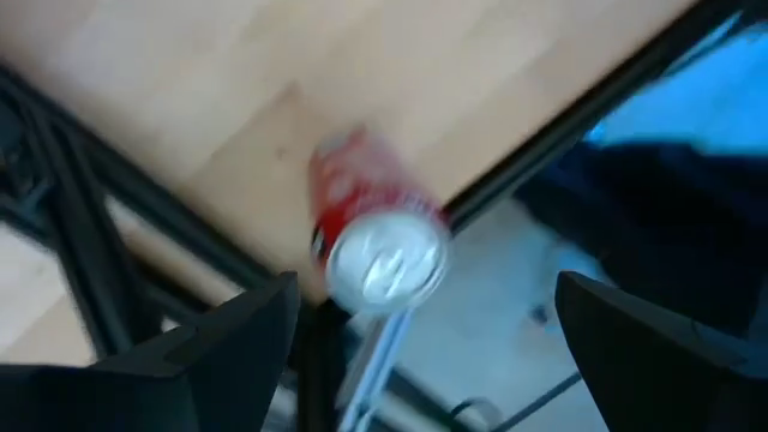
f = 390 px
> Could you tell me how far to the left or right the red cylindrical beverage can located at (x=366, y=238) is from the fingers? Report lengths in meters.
0.020 to the left
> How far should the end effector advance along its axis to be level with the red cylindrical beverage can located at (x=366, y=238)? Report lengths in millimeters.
65
